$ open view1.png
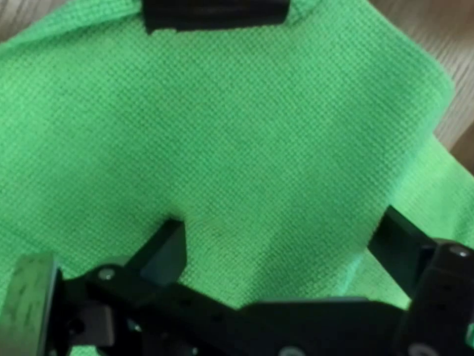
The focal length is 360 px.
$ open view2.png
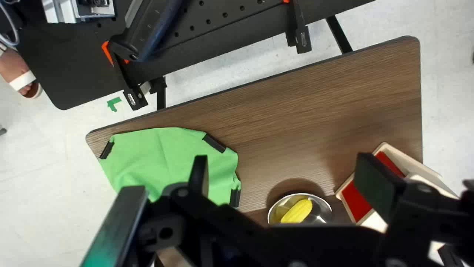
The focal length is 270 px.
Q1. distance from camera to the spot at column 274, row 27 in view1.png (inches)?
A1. 5 in

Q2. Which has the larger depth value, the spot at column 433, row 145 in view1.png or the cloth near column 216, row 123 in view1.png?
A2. the spot at column 433, row 145 in view1.png

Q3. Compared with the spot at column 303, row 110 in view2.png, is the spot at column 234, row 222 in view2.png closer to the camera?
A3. yes

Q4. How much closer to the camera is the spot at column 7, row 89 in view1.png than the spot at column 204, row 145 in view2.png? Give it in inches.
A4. 17 in

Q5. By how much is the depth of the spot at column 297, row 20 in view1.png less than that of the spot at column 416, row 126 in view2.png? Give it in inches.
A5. 14 in

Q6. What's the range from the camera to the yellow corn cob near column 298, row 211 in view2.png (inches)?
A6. 23 in

